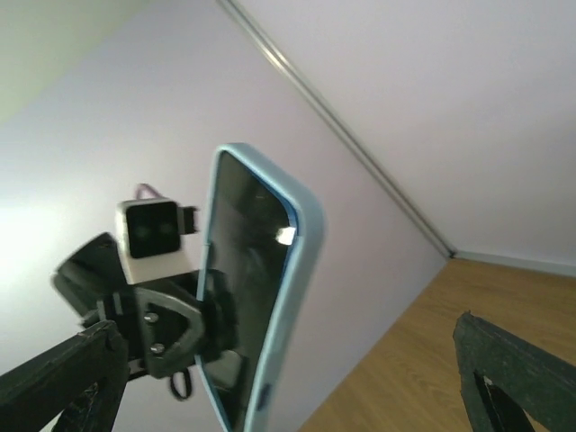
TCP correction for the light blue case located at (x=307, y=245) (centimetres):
0.5 to the right; 1.2 up
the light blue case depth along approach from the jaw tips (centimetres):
3.0
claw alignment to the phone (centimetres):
1.0 to the left; 0.9 up
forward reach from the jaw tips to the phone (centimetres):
4.6
